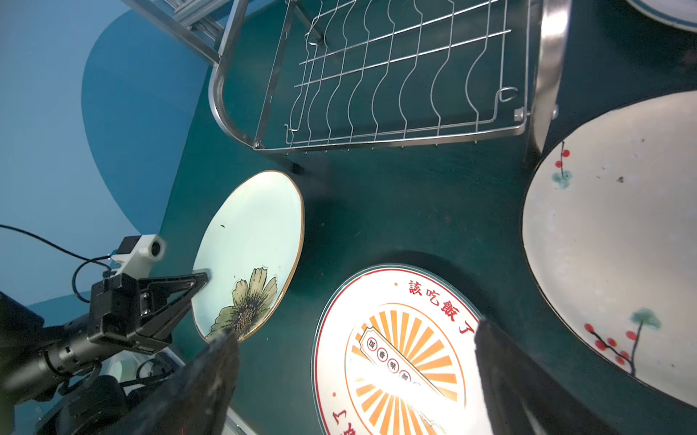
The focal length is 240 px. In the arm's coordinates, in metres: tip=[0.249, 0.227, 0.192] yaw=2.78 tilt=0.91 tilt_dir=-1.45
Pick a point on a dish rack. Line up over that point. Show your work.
Dish rack: at (410, 73)
Where the gripper would land: (440, 311)
Offset right in the image ≈ -0.009 m
Offset up in the image ≈ 0.267 m
Image right, in the arm's axes = (cos(yaw), sin(yaw)) = (cos(2.78), sin(2.78)) = (-0.935, 0.354)
Image up, in the arm's axes = (-sin(yaw), cos(yaw)) = (-0.354, -0.935)
Move = offset right × image right + offset up × image up = -0.009 × (-0.935, 0.354) + 0.267 × (-0.354, -0.935) = (-0.086, -0.253) m
Goal = tip + move = (0.249, 0.227) + (-0.086, -0.253) = (0.163, -0.026) m
Length of the move = √((-0.086)² + (-0.253)²) = 0.267 m
Lined up before moving (within 0.02 m)? 0.267 ≥ 0.02, so no
